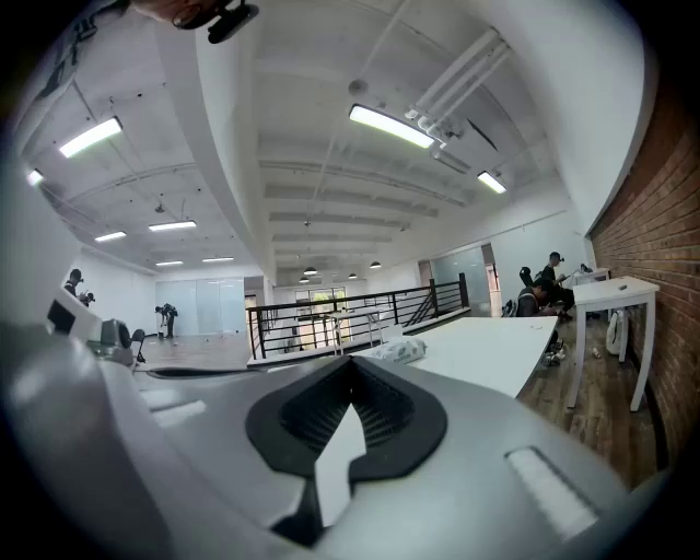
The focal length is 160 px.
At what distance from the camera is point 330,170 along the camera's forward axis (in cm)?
261.7

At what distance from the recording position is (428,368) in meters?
0.441

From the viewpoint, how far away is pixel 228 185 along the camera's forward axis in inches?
46.03

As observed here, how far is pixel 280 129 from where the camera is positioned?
5.563 feet

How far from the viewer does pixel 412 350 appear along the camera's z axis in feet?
1.665

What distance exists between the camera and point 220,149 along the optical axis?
0.855m
